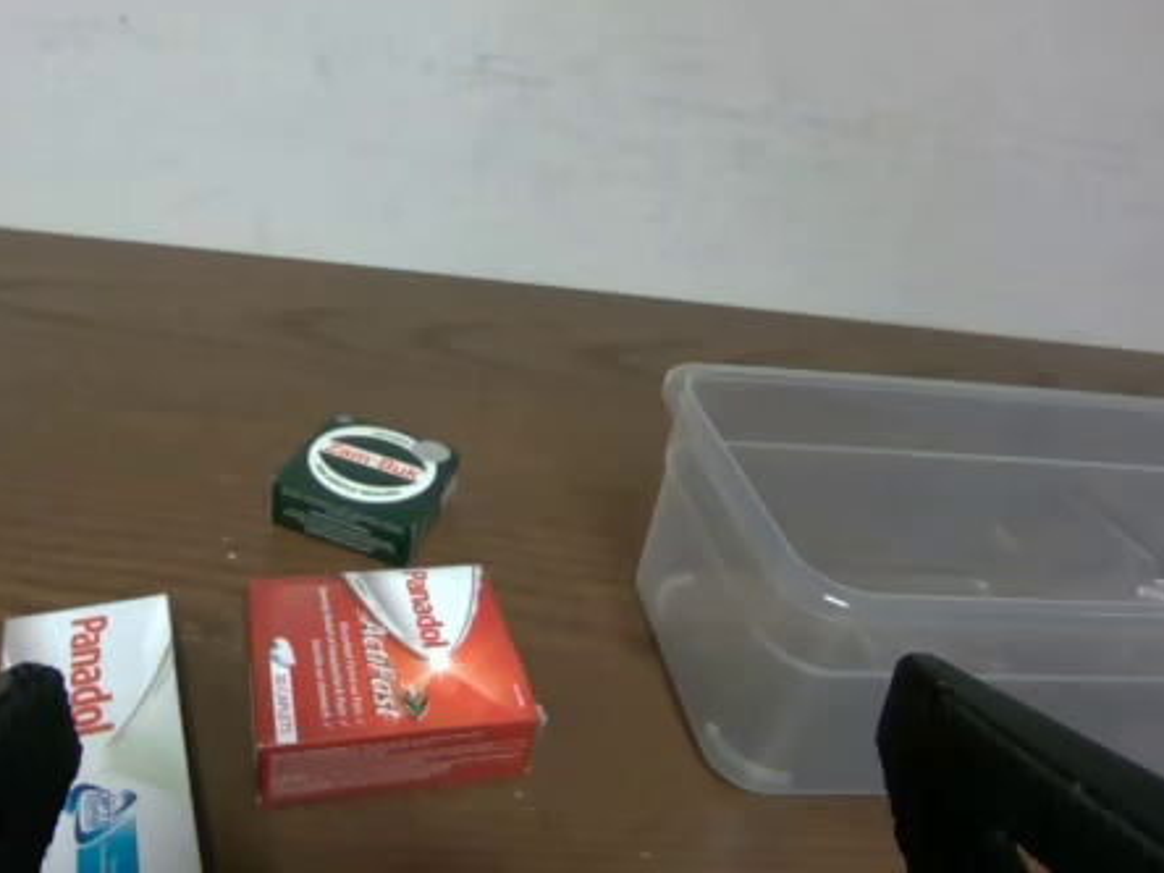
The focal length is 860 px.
Q: What's the grasp width for the green box at (365, 483)? Reply in plain English.
A: The real width of the green box at (365, 483) is roughly 6.7 centimeters.
Q: the red box at (394, 706), width
Reply in plain English.
A: The breadth of the red box at (394, 706) is about 8.5 centimeters.
Q: In this picture, how far from the camera is the green box at (365, 483)? Reply in plain English.
A: Relative to the camera, the green box at (365, 483) sits at a depth of 36.0 centimeters.
Q: Figure out whether the white box at (127, 819) or the red box at (394, 706) is nearer the camera. Reply in plain English.
A: Weighing the red box at (394, 706) against the white box at (127, 819) for camera distance, the nearer is the white box.
Q: Say how far the white box at (127, 819) is from the green box at (365, 483). Reply in plain English.
A: The distance separating the white box at (127, 819) and the green box at (365, 483) is roughly 16.5 centimeters.
